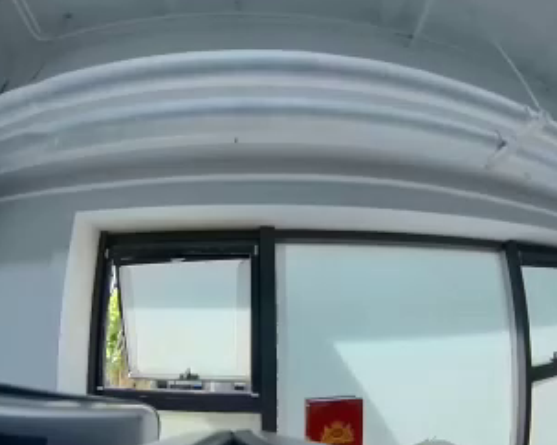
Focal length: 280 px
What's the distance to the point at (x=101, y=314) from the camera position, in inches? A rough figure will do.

About 47 in.

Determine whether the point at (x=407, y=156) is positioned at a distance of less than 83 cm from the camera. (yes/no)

No.

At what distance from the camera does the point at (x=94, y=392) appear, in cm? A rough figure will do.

About 100 cm.

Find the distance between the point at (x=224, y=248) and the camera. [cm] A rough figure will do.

About 143 cm.

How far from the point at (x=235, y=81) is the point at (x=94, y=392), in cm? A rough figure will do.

About 150 cm.

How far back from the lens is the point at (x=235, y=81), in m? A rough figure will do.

About 0.91 m.

